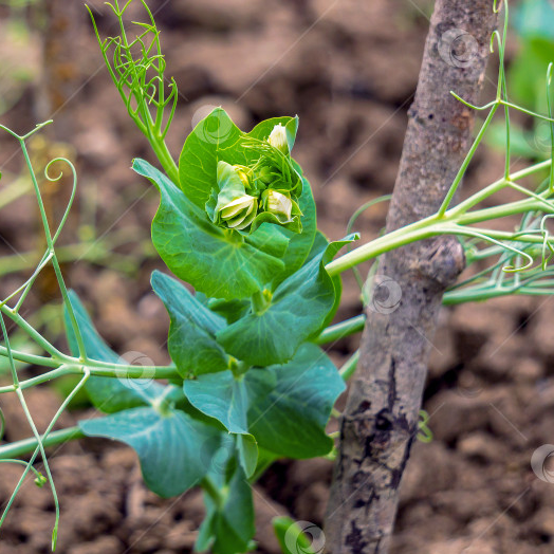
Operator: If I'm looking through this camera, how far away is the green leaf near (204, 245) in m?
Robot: about 0.356 metres
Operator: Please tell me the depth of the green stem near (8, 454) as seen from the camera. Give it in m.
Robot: about 0.395 metres
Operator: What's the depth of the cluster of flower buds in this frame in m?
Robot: about 0.345 metres
